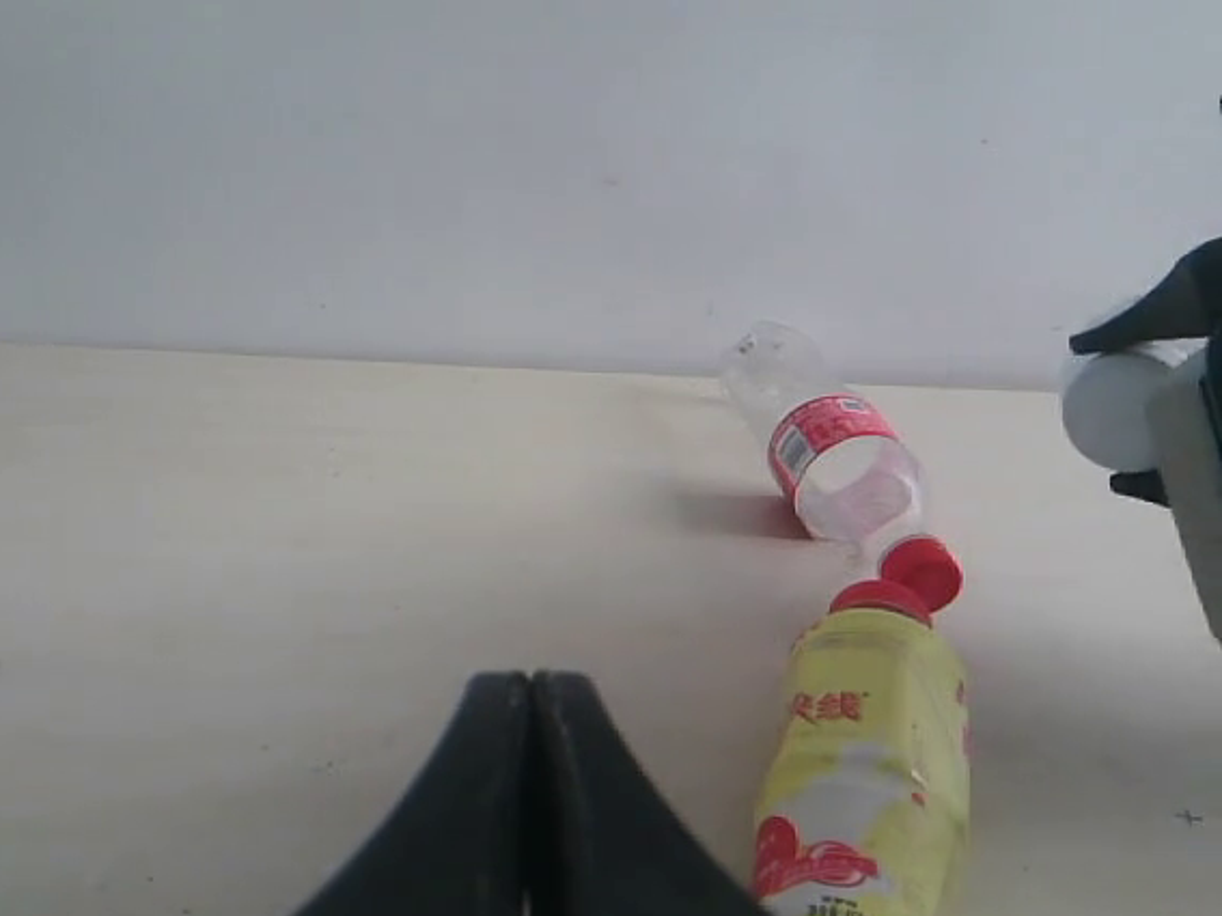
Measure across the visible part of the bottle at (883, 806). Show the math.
True size ~ 6.3 cm
Edges: (756, 808), (968, 806)
Size in the image = sqrt((968 - 756)**2 + (808 - 806)**2) = 212 px
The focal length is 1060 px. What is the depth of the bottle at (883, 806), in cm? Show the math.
Distance from the camera = focal length * true size / size in the image = 1060 * 6.3 / 212 = 31.5 cm
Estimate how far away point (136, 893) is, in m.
0.33
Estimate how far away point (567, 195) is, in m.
0.65
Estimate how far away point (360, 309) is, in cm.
67.1
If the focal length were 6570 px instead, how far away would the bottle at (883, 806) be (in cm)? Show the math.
Distance from the camera = focal length * true size / size in the image = 6570 * 6.3 / 212 = 195.2 cm
